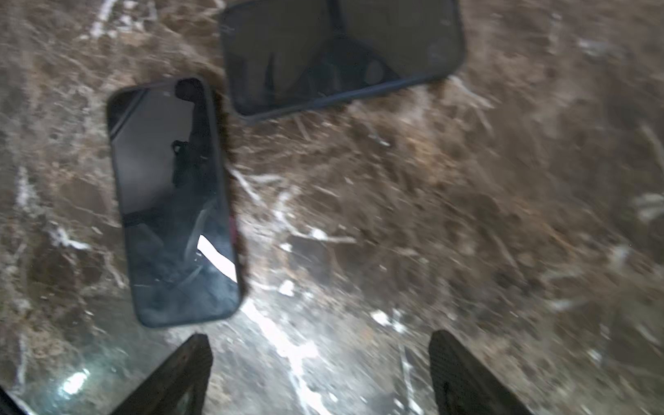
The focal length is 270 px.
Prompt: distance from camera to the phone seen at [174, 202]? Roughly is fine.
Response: 176 mm

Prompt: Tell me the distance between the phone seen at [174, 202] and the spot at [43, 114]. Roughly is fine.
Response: 119 mm

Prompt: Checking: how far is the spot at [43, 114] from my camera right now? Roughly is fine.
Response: 183 mm

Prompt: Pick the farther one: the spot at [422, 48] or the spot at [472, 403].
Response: the spot at [422, 48]

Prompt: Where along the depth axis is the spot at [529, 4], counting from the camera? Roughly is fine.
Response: 171 mm

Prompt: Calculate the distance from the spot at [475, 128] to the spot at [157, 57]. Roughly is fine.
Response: 218 mm

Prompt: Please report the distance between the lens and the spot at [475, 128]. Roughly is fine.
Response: 175 mm

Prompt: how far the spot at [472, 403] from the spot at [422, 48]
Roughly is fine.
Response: 164 mm

